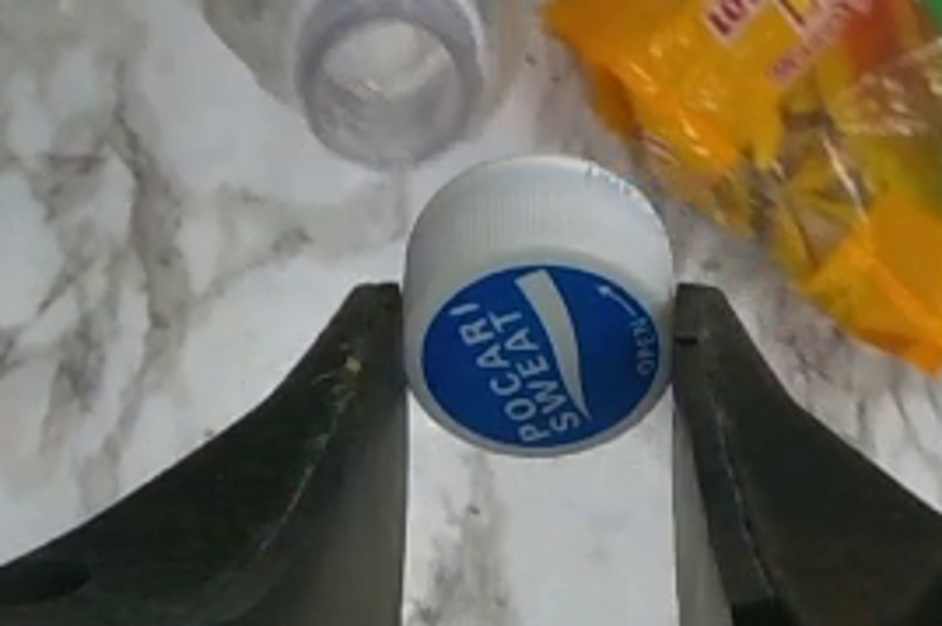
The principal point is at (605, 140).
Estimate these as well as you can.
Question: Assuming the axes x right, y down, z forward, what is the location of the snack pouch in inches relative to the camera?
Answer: (2.9, -1.0, 17.7)

